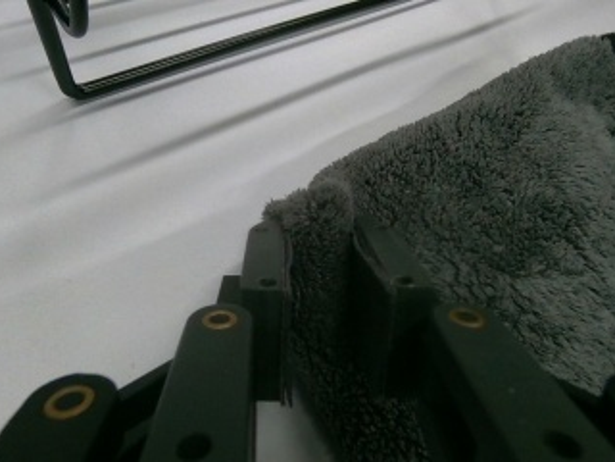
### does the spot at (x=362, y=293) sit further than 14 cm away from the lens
No

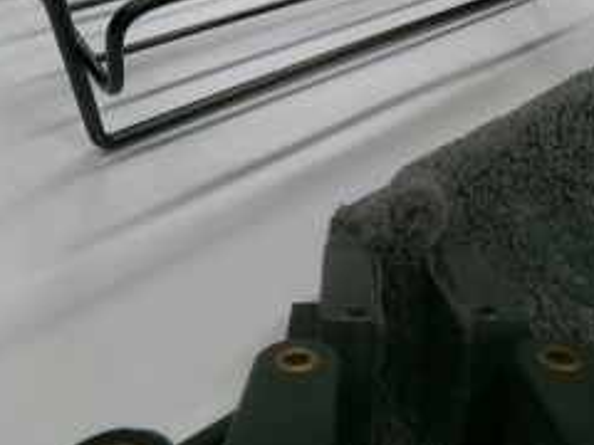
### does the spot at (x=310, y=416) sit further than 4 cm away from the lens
Yes

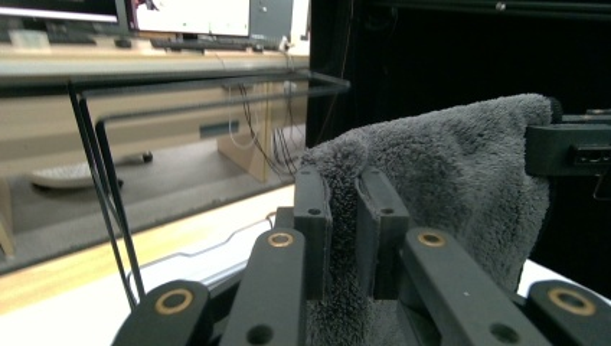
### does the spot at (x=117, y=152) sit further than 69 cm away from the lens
Yes

